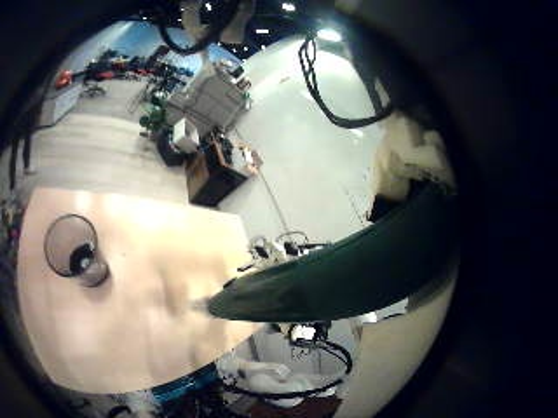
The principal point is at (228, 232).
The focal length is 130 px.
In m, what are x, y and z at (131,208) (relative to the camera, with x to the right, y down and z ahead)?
(-0.401, -0.099, 0.466)

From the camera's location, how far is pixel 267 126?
4.306ft

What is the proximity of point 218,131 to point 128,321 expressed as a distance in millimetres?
2021

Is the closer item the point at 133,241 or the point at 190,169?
the point at 133,241

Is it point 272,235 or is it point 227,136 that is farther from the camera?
point 227,136

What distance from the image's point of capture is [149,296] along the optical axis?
387 millimetres

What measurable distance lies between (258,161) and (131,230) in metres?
1.429

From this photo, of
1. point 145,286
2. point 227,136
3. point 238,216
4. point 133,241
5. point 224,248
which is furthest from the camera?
point 227,136

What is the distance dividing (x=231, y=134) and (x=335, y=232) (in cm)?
197.6

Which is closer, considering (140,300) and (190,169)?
(140,300)

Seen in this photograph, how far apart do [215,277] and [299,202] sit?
38.34 inches

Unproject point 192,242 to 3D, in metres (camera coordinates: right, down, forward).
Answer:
(-0.167, 0.054, 0.611)

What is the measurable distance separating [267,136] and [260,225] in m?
1.094

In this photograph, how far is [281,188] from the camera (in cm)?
120.3

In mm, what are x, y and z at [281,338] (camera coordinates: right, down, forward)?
(553, 1101, 1032)

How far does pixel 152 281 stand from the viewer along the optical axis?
0.420 m

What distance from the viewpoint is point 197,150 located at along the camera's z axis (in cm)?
163.2

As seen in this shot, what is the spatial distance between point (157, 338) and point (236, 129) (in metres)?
2.427

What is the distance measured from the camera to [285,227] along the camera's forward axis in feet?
3.821

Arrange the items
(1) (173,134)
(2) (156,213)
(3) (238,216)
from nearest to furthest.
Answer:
(2) (156,213)
(3) (238,216)
(1) (173,134)

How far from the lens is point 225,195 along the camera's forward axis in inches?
68.06

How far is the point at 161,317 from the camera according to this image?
0.380 meters

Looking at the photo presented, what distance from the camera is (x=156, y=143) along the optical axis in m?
1.646
